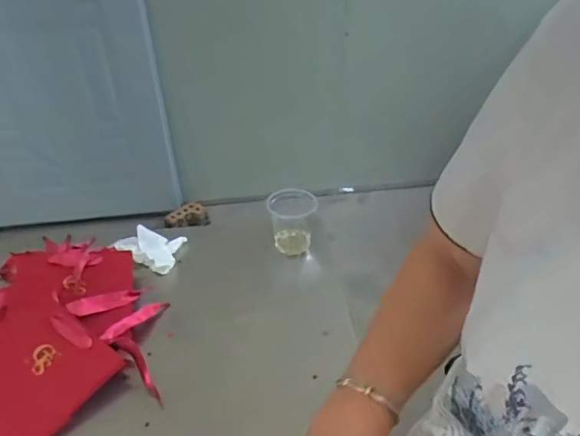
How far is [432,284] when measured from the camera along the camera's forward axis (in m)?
0.379

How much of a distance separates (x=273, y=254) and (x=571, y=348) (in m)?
0.537

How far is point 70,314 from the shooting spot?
1.822ft

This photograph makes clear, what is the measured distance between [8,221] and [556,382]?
7.692 ft

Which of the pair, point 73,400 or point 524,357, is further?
point 73,400

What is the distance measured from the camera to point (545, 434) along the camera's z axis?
20.1 cm

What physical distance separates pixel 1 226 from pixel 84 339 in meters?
1.899

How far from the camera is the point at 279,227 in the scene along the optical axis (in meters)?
0.740

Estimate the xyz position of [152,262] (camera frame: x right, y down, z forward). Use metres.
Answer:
(-0.193, 0.062, 0.667)

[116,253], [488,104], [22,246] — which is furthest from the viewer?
[22,246]

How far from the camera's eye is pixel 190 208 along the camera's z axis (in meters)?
2.125

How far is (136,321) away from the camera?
0.577 meters

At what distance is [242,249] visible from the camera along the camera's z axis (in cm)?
72.1

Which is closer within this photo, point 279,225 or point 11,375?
point 11,375

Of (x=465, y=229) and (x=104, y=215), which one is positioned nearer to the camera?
(x=465, y=229)

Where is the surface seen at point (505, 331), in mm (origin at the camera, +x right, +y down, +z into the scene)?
(103, 54, 227)

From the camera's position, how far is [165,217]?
6.824 feet

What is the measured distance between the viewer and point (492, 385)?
22.4cm

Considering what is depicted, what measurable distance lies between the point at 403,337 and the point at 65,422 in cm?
35.6

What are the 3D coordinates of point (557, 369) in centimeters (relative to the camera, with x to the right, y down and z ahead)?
(11.1, 6.3, 19.7)

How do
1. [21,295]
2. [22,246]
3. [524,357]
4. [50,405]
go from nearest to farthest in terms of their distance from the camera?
[524,357] < [50,405] < [21,295] < [22,246]

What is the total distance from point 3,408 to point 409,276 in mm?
423

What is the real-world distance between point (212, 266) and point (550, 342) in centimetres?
55.5
